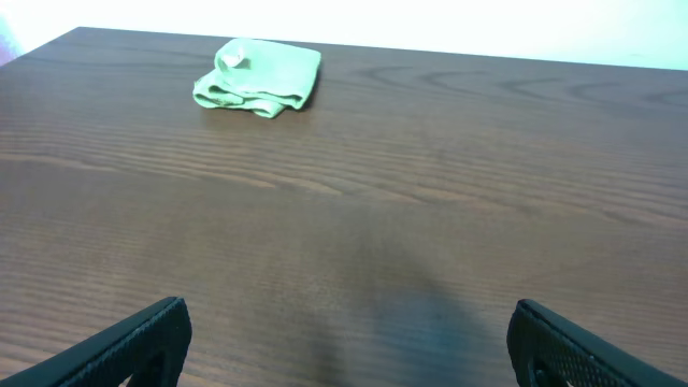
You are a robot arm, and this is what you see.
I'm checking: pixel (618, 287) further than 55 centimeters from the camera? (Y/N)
N
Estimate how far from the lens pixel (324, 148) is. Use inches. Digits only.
14.7
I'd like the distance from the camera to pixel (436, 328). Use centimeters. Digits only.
23.5
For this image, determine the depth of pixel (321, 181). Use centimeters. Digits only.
33.8
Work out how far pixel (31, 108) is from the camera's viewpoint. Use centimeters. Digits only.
41.4
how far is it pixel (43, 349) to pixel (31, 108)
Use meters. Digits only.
0.338
